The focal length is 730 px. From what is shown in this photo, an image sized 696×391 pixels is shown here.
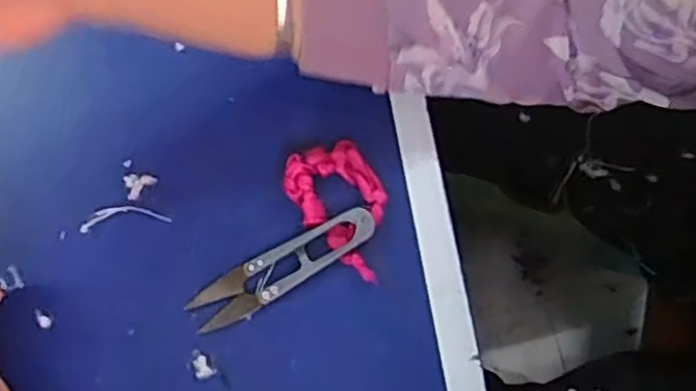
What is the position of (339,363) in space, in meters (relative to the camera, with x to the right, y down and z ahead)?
(-0.004, 0.084, 0.366)

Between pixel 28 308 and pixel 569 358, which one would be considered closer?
pixel 28 308

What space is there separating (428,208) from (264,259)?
90mm

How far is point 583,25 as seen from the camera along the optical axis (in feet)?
1.109

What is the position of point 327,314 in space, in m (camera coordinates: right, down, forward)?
(-0.010, 0.060, 0.369)

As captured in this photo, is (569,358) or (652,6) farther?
(569,358)

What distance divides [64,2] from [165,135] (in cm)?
11.4

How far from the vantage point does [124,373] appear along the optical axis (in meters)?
0.369

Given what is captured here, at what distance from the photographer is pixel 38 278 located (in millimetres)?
379

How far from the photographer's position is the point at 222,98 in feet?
1.321

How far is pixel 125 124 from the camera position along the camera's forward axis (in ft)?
1.329

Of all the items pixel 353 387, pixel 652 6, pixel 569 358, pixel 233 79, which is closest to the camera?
pixel 652 6

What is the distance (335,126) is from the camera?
1.273 feet

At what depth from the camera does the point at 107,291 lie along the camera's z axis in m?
0.378

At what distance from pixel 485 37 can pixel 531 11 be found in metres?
0.024

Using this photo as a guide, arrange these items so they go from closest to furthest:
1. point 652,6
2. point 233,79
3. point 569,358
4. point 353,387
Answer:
point 652,6 < point 353,387 < point 233,79 < point 569,358

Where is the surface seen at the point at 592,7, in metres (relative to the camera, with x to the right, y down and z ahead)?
(0.111, -0.085, 0.332)

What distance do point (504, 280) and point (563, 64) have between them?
58.3 centimetres

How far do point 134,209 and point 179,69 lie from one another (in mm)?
83

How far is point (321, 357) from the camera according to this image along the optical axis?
36.7cm

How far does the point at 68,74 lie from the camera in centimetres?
41.1

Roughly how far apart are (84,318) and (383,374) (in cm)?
15.6
